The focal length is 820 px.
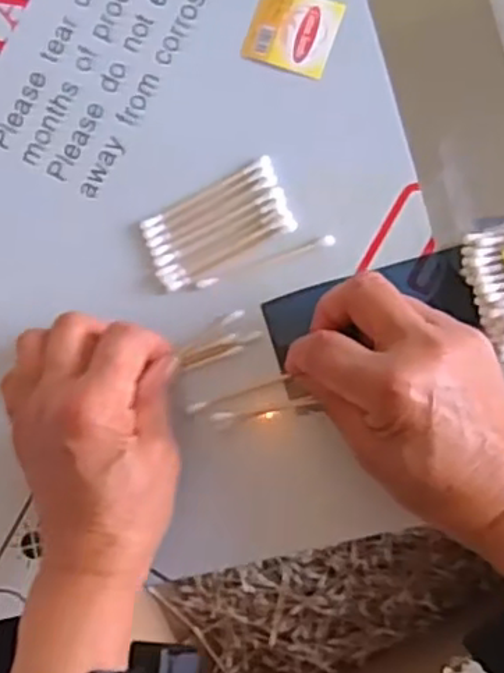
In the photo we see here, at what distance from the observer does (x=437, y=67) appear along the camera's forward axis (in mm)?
407

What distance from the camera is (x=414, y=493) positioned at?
348 mm

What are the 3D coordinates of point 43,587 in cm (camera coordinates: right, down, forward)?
(-9.2, 11.1, 35.8)

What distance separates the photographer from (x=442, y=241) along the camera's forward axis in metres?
0.403

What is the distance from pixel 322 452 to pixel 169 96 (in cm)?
20.3

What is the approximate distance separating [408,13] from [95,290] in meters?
0.211

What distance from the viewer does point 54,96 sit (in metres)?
0.429

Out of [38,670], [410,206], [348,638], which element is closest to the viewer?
[38,670]

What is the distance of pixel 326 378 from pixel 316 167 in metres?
0.122

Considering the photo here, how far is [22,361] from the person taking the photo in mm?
385

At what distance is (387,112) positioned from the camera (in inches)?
16.16

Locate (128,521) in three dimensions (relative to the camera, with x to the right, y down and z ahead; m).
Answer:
(-0.054, 0.080, 0.352)

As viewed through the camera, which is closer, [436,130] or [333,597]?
[436,130]

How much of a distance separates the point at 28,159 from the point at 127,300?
0.308 ft

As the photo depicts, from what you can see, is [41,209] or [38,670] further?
[41,209]

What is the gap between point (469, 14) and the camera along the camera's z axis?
15.97 inches

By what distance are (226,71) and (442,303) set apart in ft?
0.528

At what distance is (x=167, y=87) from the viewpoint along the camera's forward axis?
423 mm

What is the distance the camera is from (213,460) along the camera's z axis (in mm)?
429

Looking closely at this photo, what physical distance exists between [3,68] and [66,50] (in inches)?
1.42

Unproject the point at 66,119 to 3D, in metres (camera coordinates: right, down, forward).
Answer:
(-0.099, -0.116, 0.429)

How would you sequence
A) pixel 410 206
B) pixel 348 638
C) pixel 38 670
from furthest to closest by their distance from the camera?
pixel 348 638, pixel 410 206, pixel 38 670

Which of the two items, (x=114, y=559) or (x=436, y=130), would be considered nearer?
(x=114, y=559)
